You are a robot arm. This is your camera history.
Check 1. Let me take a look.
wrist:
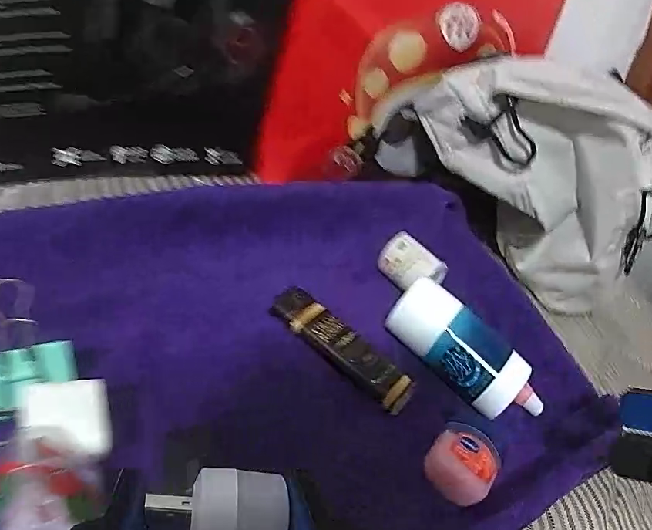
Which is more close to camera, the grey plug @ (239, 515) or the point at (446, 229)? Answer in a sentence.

The nearer one is the grey plug @ (239, 515).

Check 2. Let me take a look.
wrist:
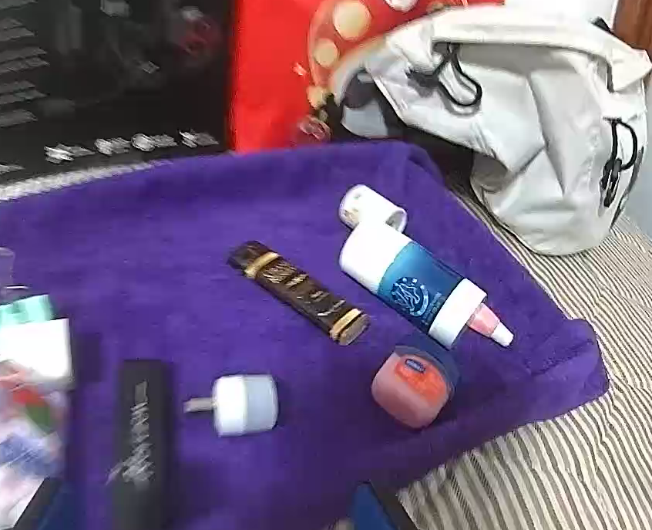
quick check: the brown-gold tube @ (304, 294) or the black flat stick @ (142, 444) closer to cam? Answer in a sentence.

That would be the black flat stick.

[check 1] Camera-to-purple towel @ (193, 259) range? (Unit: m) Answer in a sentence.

I'd say 0.239 m.

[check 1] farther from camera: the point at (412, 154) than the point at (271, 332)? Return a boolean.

true

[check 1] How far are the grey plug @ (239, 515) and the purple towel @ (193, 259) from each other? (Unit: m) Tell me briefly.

Straight line: 0.164 m.

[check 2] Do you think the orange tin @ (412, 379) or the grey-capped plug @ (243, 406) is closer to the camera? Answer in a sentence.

The grey-capped plug is closest.

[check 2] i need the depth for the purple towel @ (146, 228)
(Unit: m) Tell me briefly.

0.264 m from the camera.

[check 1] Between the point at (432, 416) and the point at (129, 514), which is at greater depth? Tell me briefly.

Looks like the point at (432, 416).

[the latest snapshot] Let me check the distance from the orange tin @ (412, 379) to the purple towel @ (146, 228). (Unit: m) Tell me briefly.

Close to 0.171 m.

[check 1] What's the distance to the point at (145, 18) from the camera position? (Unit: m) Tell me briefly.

Depth: 0.232 m.

